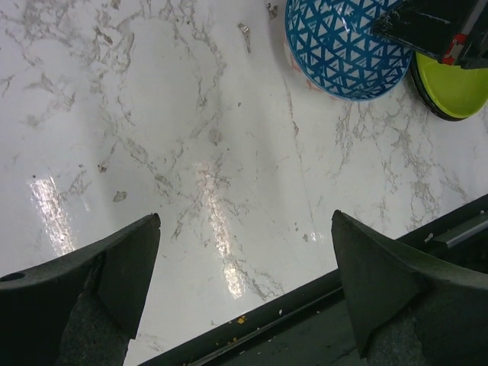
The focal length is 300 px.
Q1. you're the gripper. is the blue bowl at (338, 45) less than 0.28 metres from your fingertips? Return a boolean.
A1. true

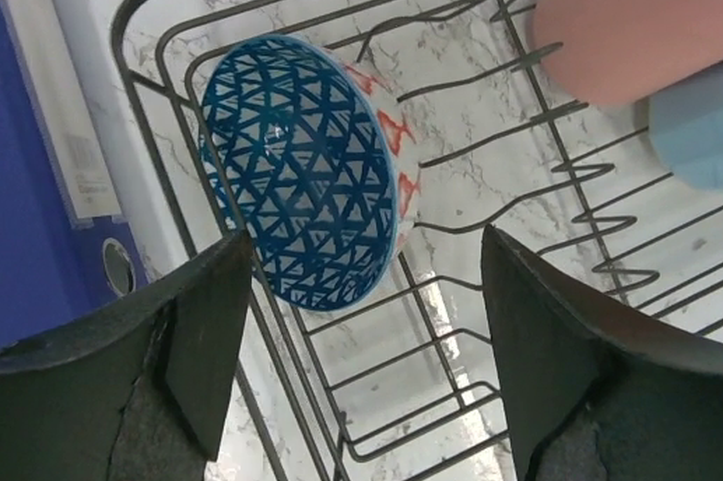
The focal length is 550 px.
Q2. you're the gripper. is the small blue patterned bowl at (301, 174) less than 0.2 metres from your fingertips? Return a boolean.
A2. true

